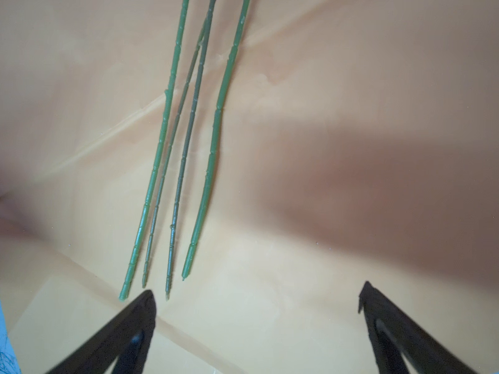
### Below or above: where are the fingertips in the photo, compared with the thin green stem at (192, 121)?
below

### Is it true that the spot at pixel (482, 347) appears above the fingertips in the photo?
no

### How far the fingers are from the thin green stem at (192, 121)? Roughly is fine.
6 in

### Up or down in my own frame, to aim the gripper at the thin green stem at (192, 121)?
up

